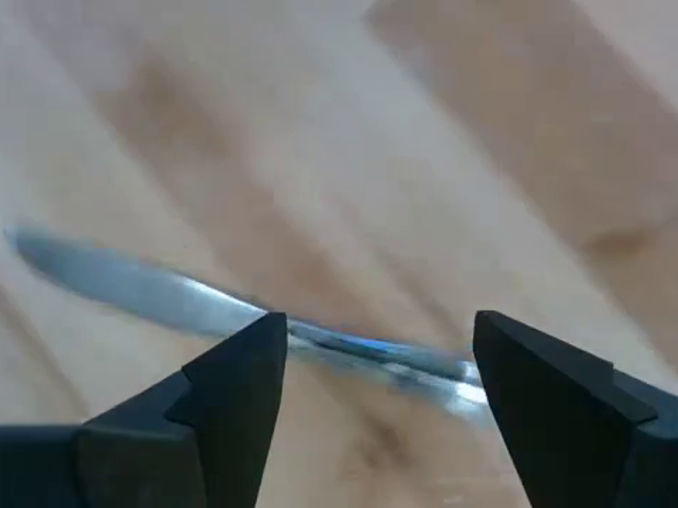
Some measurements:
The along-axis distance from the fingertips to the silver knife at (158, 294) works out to 0.051 m.
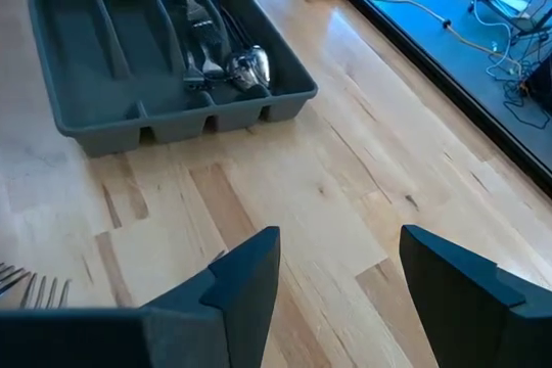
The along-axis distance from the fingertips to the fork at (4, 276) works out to 0.091 m.
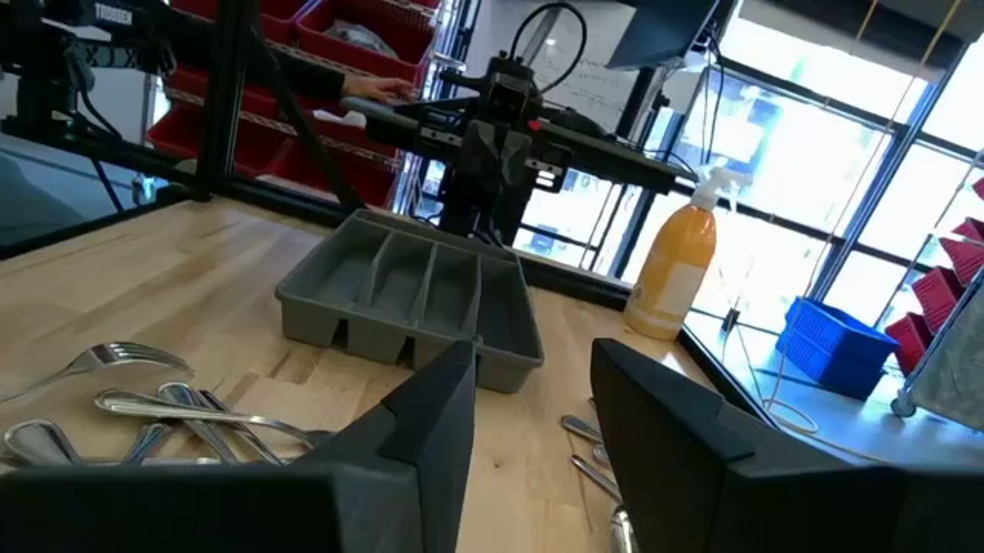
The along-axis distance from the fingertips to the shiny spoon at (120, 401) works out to 0.165 m.
